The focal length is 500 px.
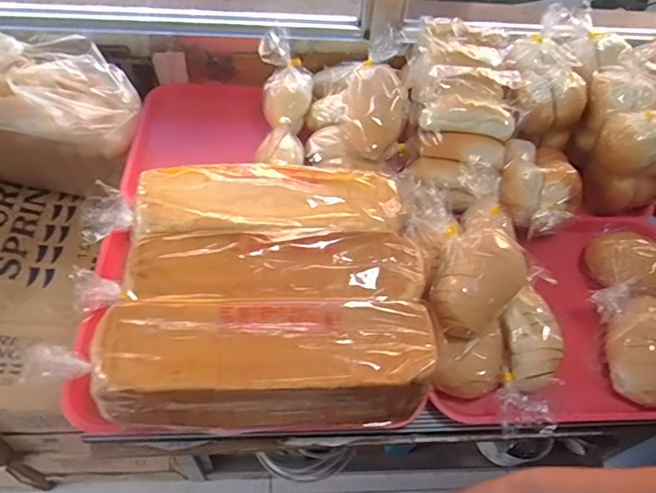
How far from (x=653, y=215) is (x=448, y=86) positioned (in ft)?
1.305

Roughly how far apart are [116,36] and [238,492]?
3.218 feet

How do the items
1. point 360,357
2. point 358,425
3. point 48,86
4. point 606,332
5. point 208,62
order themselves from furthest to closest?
point 208,62 → point 48,86 → point 606,332 → point 358,425 → point 360,357

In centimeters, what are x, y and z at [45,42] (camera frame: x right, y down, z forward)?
(-43.5, -31.4, 76.2)

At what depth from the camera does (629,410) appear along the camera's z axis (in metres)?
0.593

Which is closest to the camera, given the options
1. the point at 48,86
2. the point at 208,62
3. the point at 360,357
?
the point at 360,357

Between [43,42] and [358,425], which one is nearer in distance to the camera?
[358,425]

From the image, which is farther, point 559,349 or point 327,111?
point 327,111

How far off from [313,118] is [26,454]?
34.12 inches

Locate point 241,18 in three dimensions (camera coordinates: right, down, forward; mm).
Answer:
(-145, -381, 830)

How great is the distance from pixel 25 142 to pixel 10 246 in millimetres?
175

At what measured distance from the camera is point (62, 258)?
0.789 m

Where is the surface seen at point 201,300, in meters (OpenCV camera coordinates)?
(-0.131, 0.056, 0.513)

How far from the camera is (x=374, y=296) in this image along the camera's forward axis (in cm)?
53.4

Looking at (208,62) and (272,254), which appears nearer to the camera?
(272,254)

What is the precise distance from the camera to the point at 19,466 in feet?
3.286

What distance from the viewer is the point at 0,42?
69.0 cm

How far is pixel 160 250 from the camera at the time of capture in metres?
0.553

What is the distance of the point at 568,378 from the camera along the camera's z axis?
1.934ft

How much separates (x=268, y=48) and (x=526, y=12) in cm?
57.8

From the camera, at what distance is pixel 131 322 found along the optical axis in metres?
0.488

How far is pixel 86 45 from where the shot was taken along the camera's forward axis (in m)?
0.759

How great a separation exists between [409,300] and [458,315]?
0.196ft
